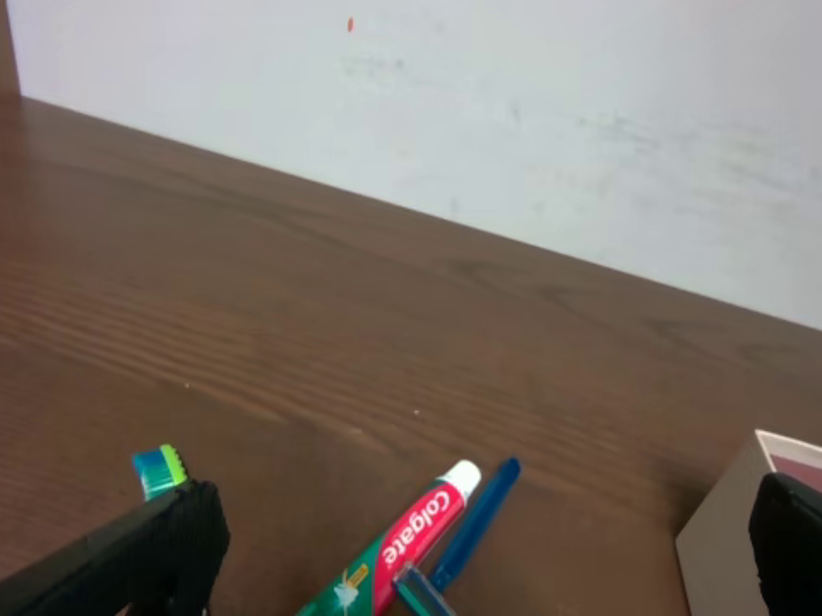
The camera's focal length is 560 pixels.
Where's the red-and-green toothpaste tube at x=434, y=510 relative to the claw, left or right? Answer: Left.
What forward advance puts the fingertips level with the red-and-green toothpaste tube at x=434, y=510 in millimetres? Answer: 131 mm.
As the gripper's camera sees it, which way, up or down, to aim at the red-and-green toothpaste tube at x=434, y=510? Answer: Down.
